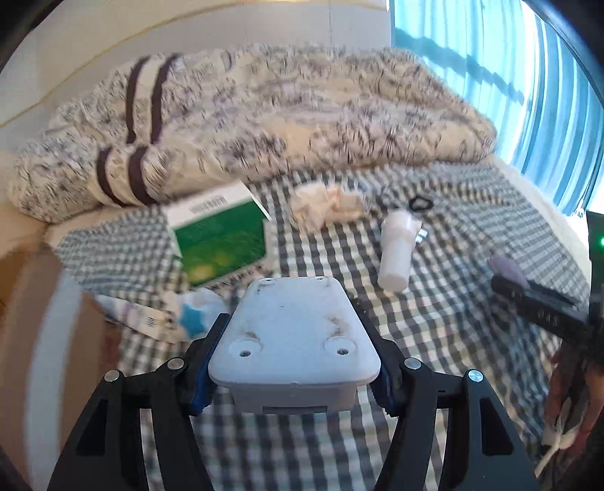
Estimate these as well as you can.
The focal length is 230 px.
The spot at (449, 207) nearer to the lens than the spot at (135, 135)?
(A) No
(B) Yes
B
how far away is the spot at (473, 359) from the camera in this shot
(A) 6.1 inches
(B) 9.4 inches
A
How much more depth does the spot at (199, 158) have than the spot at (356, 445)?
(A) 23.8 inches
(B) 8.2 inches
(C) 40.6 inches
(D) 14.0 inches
B
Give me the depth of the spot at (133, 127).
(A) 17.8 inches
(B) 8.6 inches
A
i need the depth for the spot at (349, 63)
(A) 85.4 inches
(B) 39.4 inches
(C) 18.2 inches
C
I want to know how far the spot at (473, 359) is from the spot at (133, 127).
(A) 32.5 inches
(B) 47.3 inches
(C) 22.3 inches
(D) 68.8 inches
A
